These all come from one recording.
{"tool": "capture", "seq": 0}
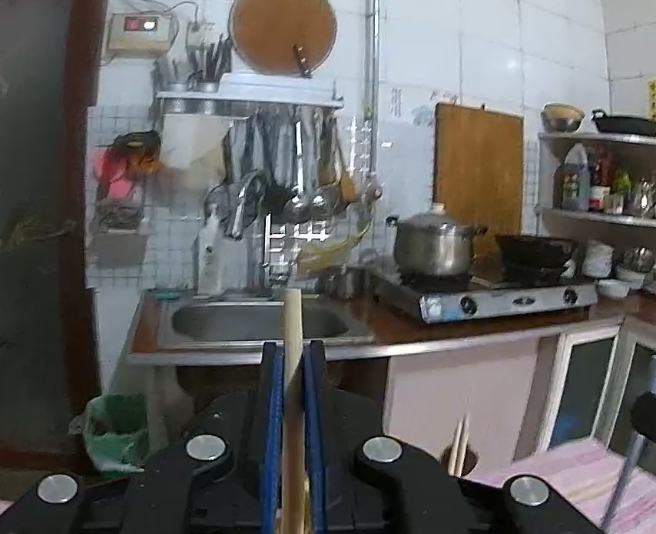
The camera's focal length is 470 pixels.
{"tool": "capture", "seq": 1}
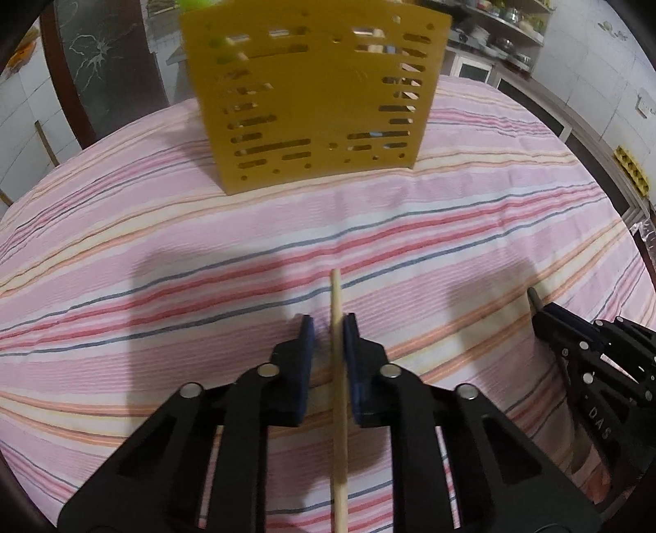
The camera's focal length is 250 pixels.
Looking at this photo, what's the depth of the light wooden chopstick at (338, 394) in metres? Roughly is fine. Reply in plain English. The camera's distance to the light wooden chopstick at (338, 394) comes out to 0.1 metres.
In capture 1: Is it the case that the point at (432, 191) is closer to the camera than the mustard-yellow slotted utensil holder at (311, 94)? no
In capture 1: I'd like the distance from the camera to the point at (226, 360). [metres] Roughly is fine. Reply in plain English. From the lens, the point at (226, 360) is about 0.1 metres away.
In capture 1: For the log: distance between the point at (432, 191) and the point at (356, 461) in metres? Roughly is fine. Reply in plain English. The distance of the point at (432, 191) from the point at (356, 461) is about 0.2 metres.
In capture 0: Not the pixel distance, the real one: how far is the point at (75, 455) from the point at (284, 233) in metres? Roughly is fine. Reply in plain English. The actual distance between the point at (75, 455) and the point at (284, 233) is close to 1.2 metres.
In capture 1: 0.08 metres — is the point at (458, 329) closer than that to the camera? no
